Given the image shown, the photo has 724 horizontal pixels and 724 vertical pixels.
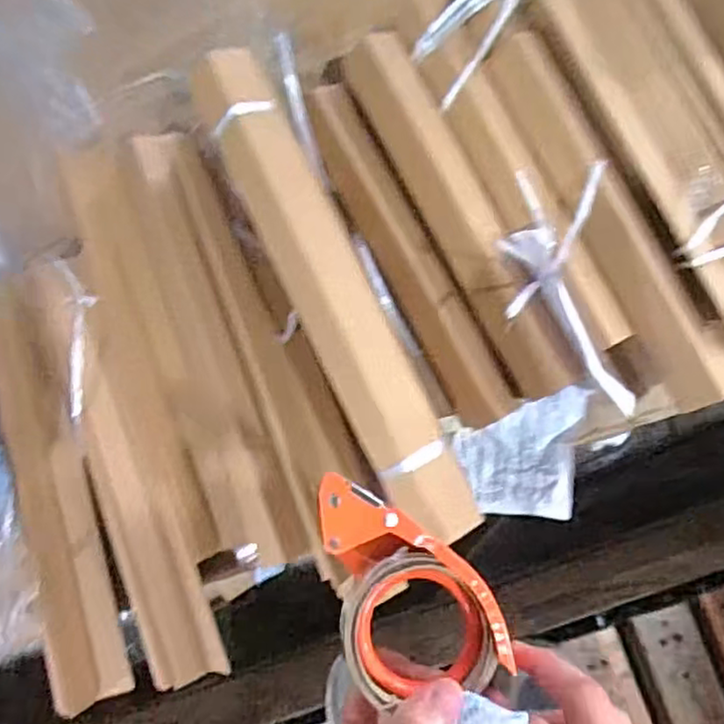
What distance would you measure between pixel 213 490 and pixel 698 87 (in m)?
0.72

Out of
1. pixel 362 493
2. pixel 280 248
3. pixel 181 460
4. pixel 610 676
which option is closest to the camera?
pixel 362 493

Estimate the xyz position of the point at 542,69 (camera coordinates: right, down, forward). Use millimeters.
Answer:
(197, -320, 737)

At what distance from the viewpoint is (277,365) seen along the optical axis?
746 millimetres

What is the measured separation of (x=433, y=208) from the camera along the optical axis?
767 mm

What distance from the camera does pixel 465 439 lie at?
0.80m

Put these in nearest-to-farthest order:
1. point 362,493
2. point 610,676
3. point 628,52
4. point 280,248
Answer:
point 362,493
point 280,248
point 628,52
point 610,676

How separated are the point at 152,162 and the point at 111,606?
53.8 cm

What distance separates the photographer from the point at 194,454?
831 mm

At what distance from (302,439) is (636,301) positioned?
1.285ft

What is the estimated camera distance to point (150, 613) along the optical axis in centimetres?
78.3

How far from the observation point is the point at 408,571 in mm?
369

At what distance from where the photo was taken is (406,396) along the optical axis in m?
0.66

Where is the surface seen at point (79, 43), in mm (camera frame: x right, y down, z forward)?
(-371, -418, 884)

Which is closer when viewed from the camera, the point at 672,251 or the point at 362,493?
the point at 362,493

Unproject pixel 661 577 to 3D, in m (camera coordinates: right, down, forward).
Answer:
(0.445, 0.320, 1.000)

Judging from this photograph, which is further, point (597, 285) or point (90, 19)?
point (90, 19)

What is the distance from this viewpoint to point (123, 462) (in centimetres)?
79.7

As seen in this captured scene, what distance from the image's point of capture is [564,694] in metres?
0.34

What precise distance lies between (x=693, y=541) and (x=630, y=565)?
0.325 ft

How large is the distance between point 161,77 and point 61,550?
0.62 meters

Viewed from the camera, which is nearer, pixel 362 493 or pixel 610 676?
pixel 362 493

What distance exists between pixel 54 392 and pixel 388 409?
0.45 m
